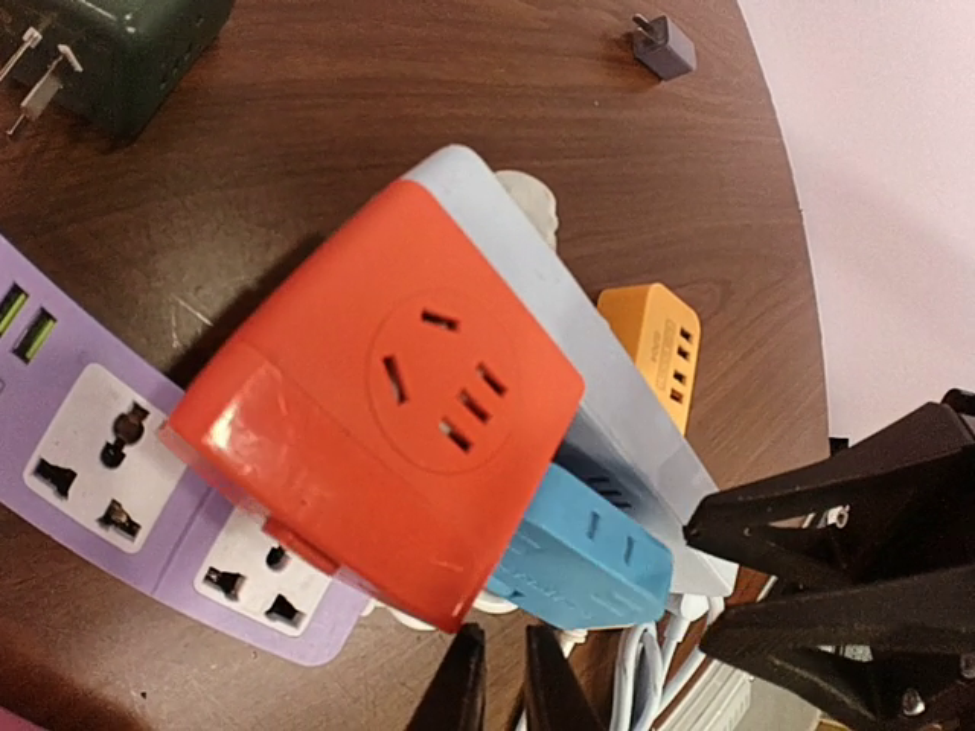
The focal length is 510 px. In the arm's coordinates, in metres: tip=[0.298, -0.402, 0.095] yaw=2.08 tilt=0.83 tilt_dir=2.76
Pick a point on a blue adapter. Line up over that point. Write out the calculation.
Blue adapter: at (581, 567)
Where the gripper would land: (337, 547)
Offset right in the picture ≈ 0.026 m
Offset up in the picture ≈ 0.010 m (as if seen from straight overhead; perspective puts the point's pixel below the landing spot)
Picture right, in the arm's axes = (cos(yaw), sin(yaw)) = (cos(2.08), sin(2.08)) = (-0.487, 0.873)
Picture up, in the arm's axes = (-sin(yaw), cos(yaw)) = (-0.873, -0.487)
Move = offset right * picture right + offset up * picture up = 0.026 * (-0.487, 0.873) + 0.010 * (-0.873, -0.487) = (-0.021, 0.018) m
Goal = tip + move = (0.298, -0.402) + (-0.021, 0.018) = (0.277, -0.384) m
Length of the move = sqrt((-0.021)^2 + 0.018^2) = 0.028 m
Lined up to begin with (within 0.02 m)? 0.028 >= 0.02, so no
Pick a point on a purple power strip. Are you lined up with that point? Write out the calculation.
Purple power strip: at (163, 570)
Where the gripper would land: (337, 547)
Offset right in the picture ≈ -0.059 m
Offset up in the picture ≈ 0.007 m (as if seen from straight overhead; perspective puts the point's pixel below the landing spot)
Picture right, in the arm's axes = (cos(yaw), sin(yaw)) = (cos(2.08), sin(2.08)) = (-0.487, 0.873)
Picture up, in the arm's axes = (-sin(yaw), cos(yaw)) = (-0.873, -0.487)
Move = offset right * picture right + offset up * picture up = -0.059 * (-0.487, 0.873) + 0.007 * (-0.873, -0.487) = (0.023, -0.055) m
Goal = tip + move = (0.298, -0.402) + (0.023, -0.055) = (0.321, -0.457) m
Length of the move = sqrt(0.023^2 + (-0.055)^2) = 0.060 m
Lined up (within 0.02 m)? 0.060 >= 0.02, so no
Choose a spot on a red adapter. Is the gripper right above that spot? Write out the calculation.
Red adapter: at (387, 410)
Where the gripper would land: (337, 547)
Offset right in the picture ≈ -0.027 m (as if seen from straight overhead; perspective puts the point's pixel right of the landing spot)
Offset up in the picture ≈ 0.047 m
Picture right, in the arm's axes = (cos(yaw), sin(yaw)) = (cos(2.08), sin(2.08)) = (-0.487, 0.873)
Picture up, in the arm's axes = (-sin(yaw), cos(yaw)) = (-0.873, -0.487)
Move = offset right * picture right + offset up * picture up = -0.027 * (-0.487, 0.873) + 0.047 * (-0.873, -0.487) = (-0.028, -0.046) m
Goal = tip + move = (0.298, -0.402) + (-0.028, -0.046) = (0.270, -0.448) m
Length of the move = sqrt((-0.028)^2 + (-0.046)^2) = 0.054 m
Lined up (within 0.02 m)? 0.054 >= 0.02, so no
